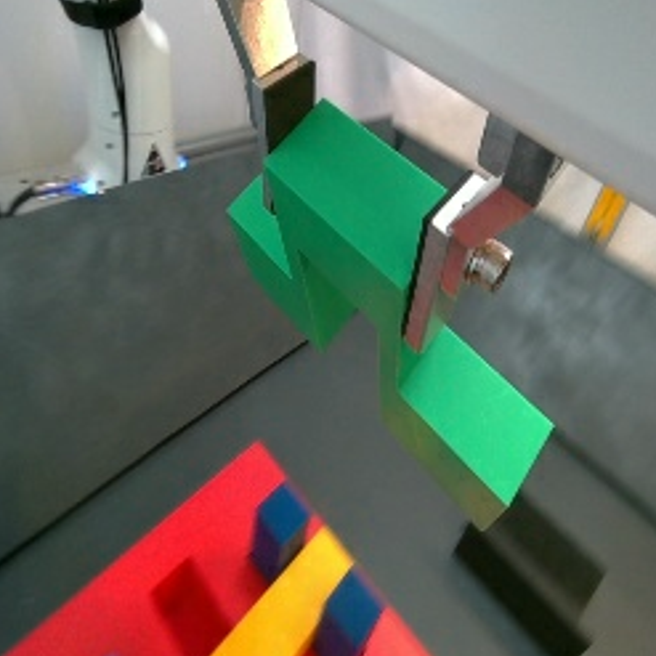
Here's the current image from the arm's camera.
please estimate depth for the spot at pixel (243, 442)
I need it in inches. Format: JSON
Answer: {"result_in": 18}
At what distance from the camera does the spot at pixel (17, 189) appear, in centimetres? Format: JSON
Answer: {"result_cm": 65}
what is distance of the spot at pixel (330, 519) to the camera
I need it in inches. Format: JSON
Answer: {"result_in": 17}
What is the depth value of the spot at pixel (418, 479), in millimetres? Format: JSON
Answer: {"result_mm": 484}
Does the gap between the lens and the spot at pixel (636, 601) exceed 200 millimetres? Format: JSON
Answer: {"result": true}
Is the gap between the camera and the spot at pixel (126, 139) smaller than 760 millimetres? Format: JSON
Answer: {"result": true}
